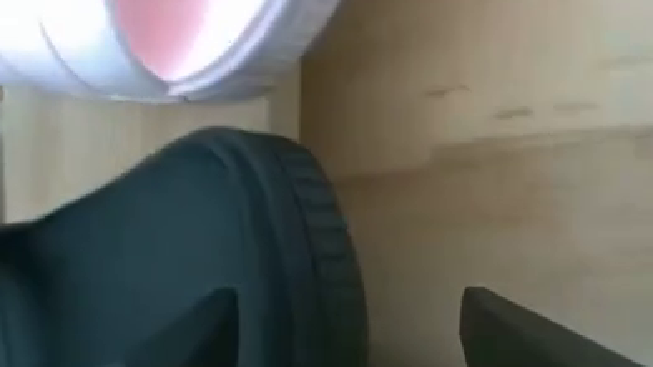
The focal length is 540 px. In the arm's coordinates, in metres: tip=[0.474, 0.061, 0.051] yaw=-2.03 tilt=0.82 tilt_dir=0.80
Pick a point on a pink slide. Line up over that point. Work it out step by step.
Pink slide: pixel (162, 7)
Spot straight below the gripper: (493, 262)
Error right in the picture ≈ -0.043 m
Error up in the picture ≈ 0.062 m
Picture right, in the arm's axes = (cos(yaw), sin(yaw)) = (cos(-2.03), sin(-2.03)) = (-0.443, -0.896)
Picture up, in the arm's axes = (-sin(yaw), cos(yaw)) = (0.896, -0.443)
Move = error right · picture right + error up · picture up = -0.043 · (-0.443, -0.896) + 0.062 · (0.896, -0.443) = (0.075, 0.011) m
Target = tip + move = (0.474, 0.061) + (0.075, 0.011) = (0.549, 0.072) m
Distance to move = √(0.075² + 0.011²) = 0.076 m
Already lined up (within 0.02 m)? 0.076 ≥ 0.02, so no
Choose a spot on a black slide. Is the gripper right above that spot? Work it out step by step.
Black slide: pixel (216, 220)
Spot straight below the gripper: (493, 262)
Error right in the picture ≈ -0.044 m
Error up in the picture ≈ 0.013 m
Picture right, in the arm's axes = (cos(yaw), sin(yaw)) = (cos(-2.03), sin(-2.03)) = (-0.443, -0.896)
Picture up, in the arm's axes = (-sin(yaw), cos(yaw)) = (0.896, -0.443)
Move = error right · picture right + error up · picture up = -0.044 · (-0.443, -0.896) + 0.013 · (0.896, -0.443) = (0.031, 0.034) m
Target = tip + move = (0.474, 0.061) + (0.031, 0.034) = (0.505, 0.095) m
Distance to move = √(0.031² + 0.034²) = 0.046 m
Lined up (within 0.02 m)? 0.046 ≥ 0.02, so no
